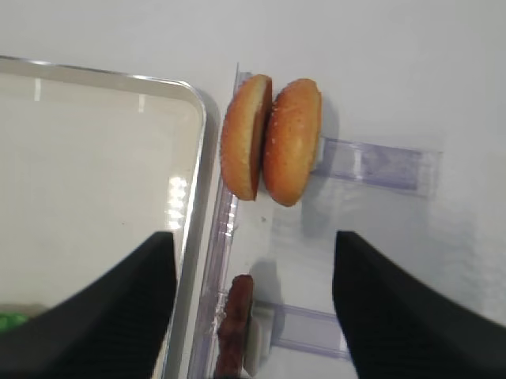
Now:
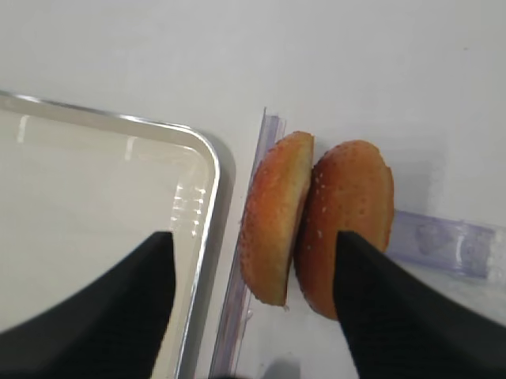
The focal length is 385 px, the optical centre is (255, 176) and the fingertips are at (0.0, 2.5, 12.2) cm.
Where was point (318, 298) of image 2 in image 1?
[276, 189]
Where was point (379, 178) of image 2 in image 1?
[312, 98]
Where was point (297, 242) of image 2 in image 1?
[261, 153]
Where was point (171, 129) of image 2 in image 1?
[167, 83]
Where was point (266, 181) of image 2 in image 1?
[235, 105]
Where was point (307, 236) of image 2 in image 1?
[266, 146]
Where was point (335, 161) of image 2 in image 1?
[285, 92]
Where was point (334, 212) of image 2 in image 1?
[281, 124]
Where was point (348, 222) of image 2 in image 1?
[290, 128]
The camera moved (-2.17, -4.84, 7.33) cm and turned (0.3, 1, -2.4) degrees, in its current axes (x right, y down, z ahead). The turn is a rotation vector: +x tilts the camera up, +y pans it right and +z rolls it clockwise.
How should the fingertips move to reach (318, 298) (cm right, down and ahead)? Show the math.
In image 1: (276, 189)
Lens distortion: small
Without the rotation = (276, 189) rotated by (-0.3, -1, 2.4) degrees = (269, 192)
Shift in y = 192 - 298 = -106 px
Pixels from centre = 192 - 176 = 16 px
Depth = (focal length * move down - pixels from centre * move ahead) / shift = (385 * (-4.84) - 16 * 7.33) / (-106) = (-1863.4 - 117.28) / (-106) = -1980.68 / (-106) = 18.7 cm
Right of the camera = (x - centre x) * depth / focal length = (318 - 255) * 18.7 / 385 = 3.1 cm
Down from the camera = (y - centre y) * depth / focal length = (298 - 176) * 18.7 / 385 = 5.9 cm
Offset = (right, down, depth) - fingertips = (3.1, 5.9, 18.7) - (0.0, 2.5, 12.2) = (3.1, 3.4, 6.5) cm
Would the fingertips close on that exact spot? no
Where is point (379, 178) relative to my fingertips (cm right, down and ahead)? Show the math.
In image 1: (312, 98)
Lens distortion: small
Without the rotation = (312, 98) rotated by (-0.3, -1, 2.4) degrees = (308, 103)
Shift in y = 103 - 178 = -75 px
Pixels from centre = 103 - 176 = -73 px
Depth = (focal length * move down - pixels from centre * move ahead) / shift = (385 * (-4.84) - (-73) * 7.33) / (-75) = (-1863.4 - (-535.09)) / (-75) = -1328.31 / (-75) = 17.7 cm
Right of the camera = (x - centre x) * depth / focal length = (379 - 255) * 17.7 / 385 = 5.7 cm
Down from the camera = (y - centre y) * depth / focal length = (178 - 176) * 17.7 / 385 = 0.1 cm
Offset = (right, down, depth) - fingertips = (5.7, 0.1, 17.7) - (0.0, 2.5, 12.2) = (5.7, -2.4, 5.5) cm
Would the fingertips close on that exact spot? no
